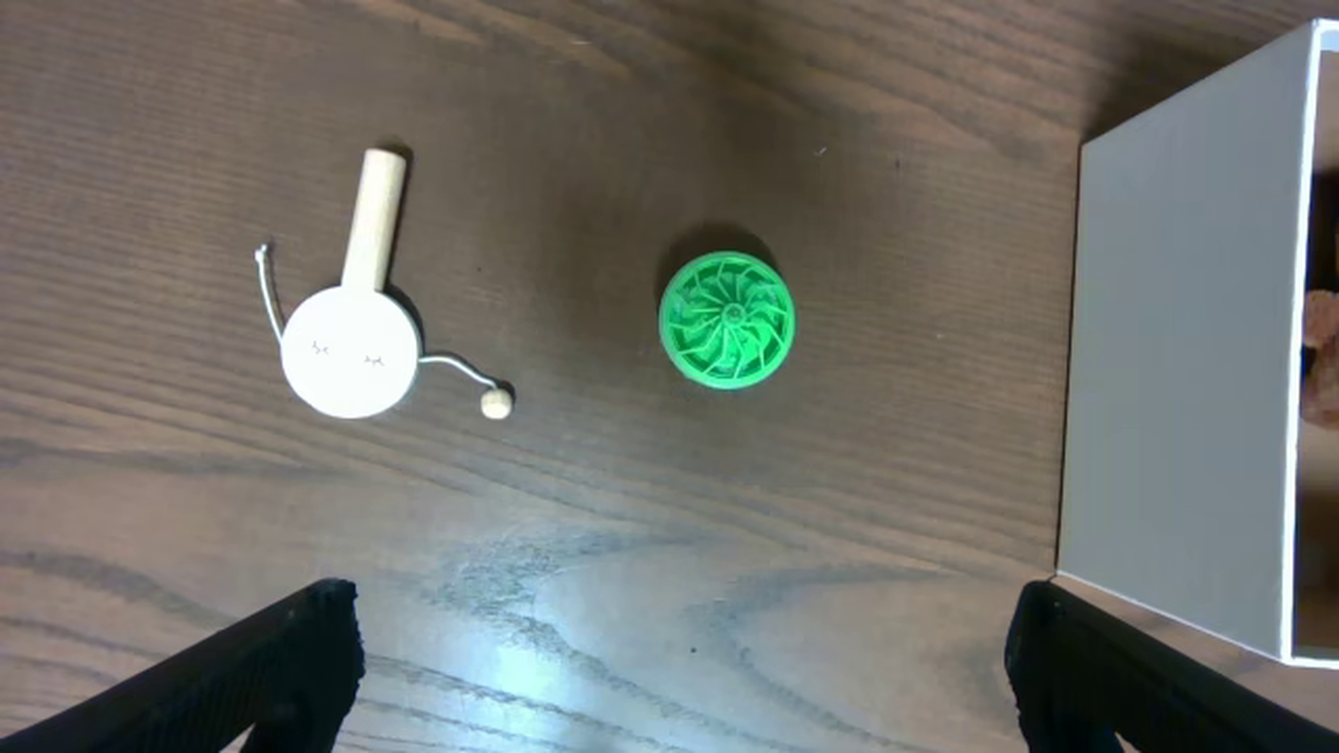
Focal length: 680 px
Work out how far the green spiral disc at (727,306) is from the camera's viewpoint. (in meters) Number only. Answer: 0.25
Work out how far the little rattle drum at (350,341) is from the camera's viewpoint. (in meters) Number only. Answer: 0.26
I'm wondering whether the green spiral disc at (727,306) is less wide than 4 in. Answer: yes
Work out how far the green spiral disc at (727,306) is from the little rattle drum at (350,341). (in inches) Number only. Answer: 6
